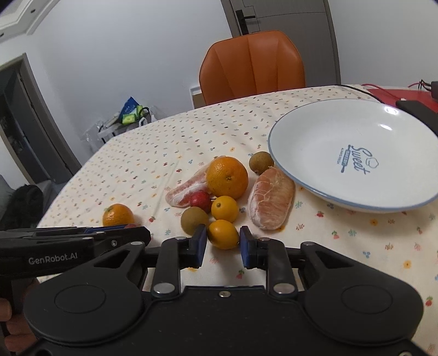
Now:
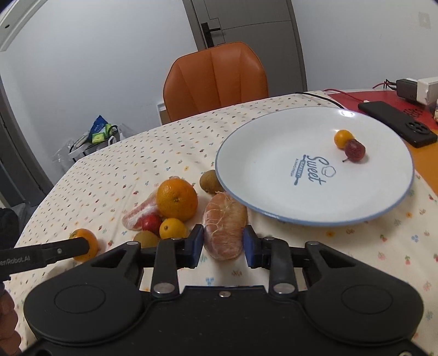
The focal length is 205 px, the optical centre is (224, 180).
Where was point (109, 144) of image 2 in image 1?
[141, 125]
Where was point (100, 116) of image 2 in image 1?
[131, 98]
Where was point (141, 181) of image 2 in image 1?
[184, 159]
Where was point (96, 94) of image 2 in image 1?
[128, 75]
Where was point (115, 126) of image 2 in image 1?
[146, 108]
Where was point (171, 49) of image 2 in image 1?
[205, 35]
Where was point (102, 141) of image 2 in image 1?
[133, 122]
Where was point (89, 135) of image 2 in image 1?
[119, 116]
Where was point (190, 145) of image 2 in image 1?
[234, 127]
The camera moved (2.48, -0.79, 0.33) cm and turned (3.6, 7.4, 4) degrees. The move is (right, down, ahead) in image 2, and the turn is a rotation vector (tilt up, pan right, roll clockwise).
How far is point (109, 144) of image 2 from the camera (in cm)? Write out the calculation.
In image 1: (141, 125)
Lens distortion: too large to triangulate
Depth by eye ≈ 159.9 cm
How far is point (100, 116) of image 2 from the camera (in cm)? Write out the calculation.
In image 1: (131, 98)
Lens distortion: too large to triangulate
Depth by eye ≈ 175.8 cm
